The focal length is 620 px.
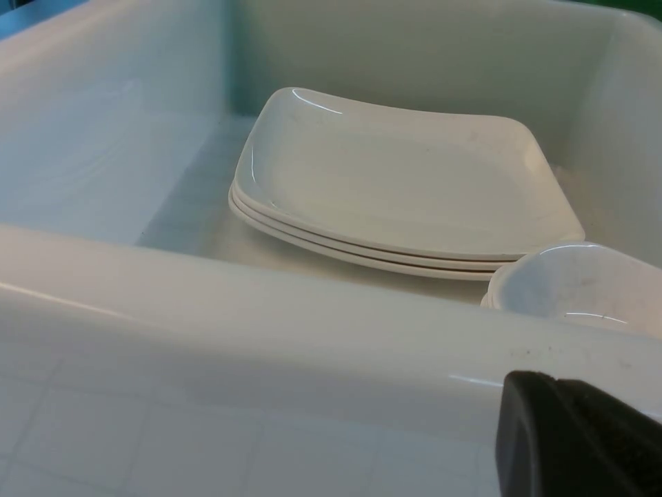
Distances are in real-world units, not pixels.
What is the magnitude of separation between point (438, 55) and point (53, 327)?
499mm

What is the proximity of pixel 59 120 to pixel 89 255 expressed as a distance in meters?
0.18

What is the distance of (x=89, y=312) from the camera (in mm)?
136

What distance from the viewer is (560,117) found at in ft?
1.93

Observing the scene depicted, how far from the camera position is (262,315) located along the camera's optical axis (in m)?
0.14

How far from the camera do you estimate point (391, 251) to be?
1.263 feet

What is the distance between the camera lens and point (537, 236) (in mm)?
437

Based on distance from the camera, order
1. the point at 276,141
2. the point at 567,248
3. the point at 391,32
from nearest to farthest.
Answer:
1. the point at 567,248
2. the point at 276,141
3. the point at 391,32

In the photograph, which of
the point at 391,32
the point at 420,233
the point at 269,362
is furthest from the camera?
the point at 391,32

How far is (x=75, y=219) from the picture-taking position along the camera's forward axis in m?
0.33

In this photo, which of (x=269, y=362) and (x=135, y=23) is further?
(x=135, y=23)

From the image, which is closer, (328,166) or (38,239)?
(38,239)

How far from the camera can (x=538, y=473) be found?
0.264 feet

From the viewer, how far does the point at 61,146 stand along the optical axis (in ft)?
1.01

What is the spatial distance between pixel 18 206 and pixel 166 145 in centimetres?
18.8

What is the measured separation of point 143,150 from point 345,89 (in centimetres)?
24.5

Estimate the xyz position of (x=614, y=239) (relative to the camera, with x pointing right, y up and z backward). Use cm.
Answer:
(21.4, 0.7, -47.9)

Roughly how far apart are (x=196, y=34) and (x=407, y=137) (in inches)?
7.78

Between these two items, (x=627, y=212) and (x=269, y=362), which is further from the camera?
(x=627, y=212)

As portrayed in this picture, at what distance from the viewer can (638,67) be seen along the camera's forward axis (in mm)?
503

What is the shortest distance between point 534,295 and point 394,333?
0.688 feet

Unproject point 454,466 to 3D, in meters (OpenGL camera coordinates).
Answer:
(0.030, -0.054, -0.154)

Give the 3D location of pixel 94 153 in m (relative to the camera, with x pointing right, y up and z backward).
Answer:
(-0.131, 0.053, -0.345)
